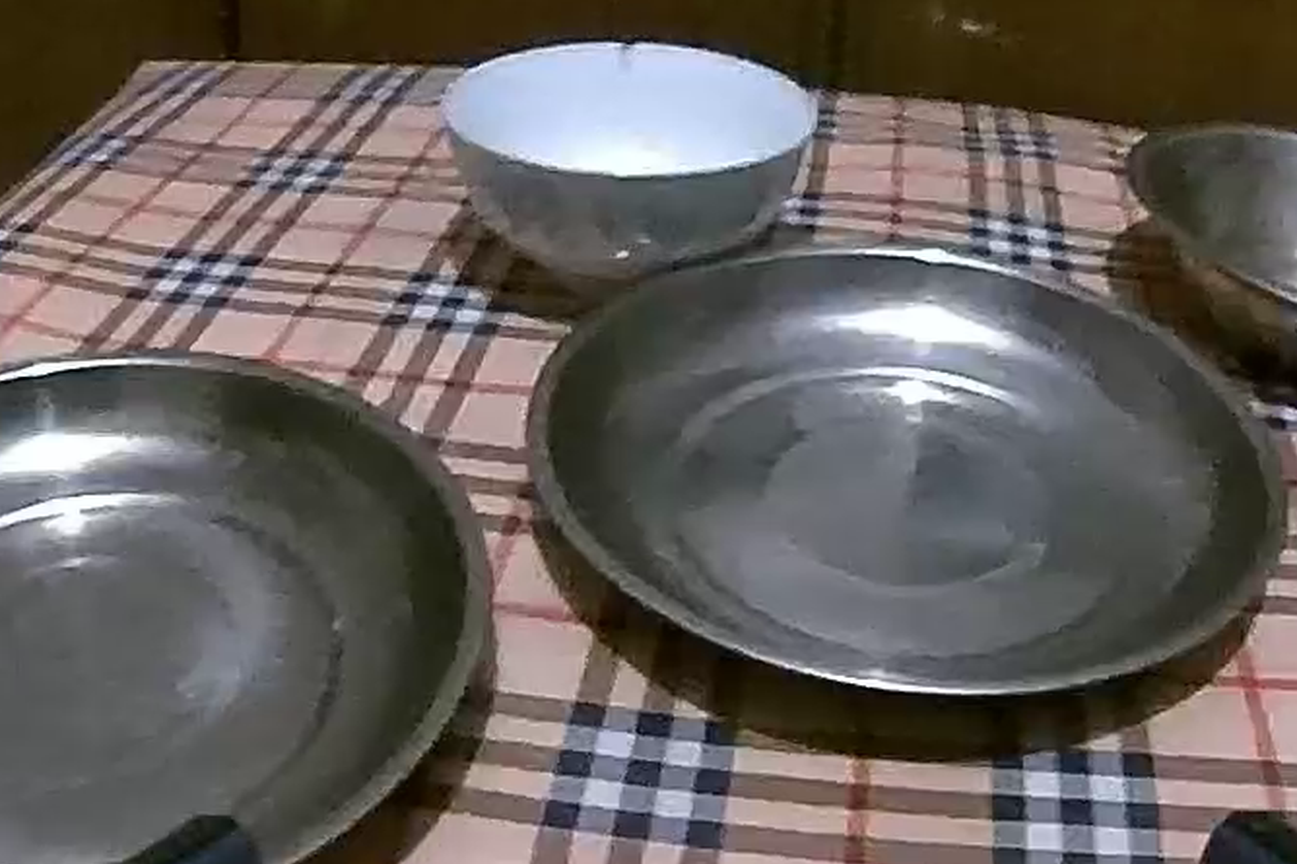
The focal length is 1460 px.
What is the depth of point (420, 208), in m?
0.550
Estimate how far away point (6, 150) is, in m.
0.908
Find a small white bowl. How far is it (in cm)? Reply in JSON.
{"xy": [620, 115], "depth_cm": 52.8}
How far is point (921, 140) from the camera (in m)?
0.630
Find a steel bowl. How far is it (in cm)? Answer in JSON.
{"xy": [932, 474], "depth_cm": 42.7}
